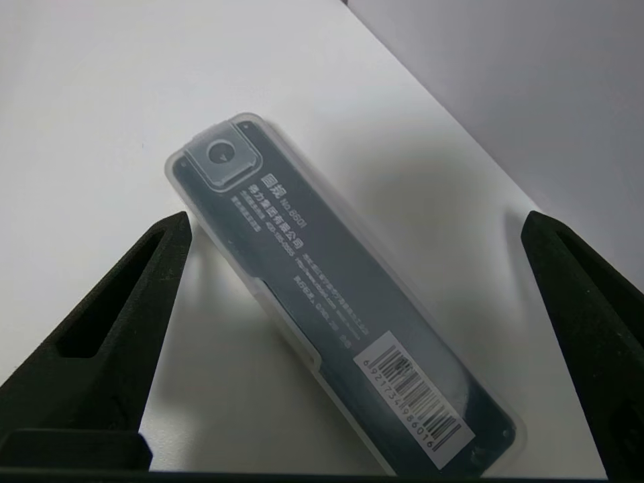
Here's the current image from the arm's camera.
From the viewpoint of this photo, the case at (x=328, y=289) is 11.7 centimetres away.
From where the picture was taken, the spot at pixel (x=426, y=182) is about 17.0 centimetres away.
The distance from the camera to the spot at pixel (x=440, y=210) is 16.6 centimetres.
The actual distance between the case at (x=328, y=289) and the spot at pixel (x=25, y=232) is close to 10.1 centimetres.
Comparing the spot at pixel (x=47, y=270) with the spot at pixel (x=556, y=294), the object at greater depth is the spot at pixel (x=47, y=270).
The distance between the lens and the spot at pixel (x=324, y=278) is 11.8 centimetres.
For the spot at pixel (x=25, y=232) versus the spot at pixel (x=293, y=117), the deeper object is the spot at pixel (x=293, y=117).
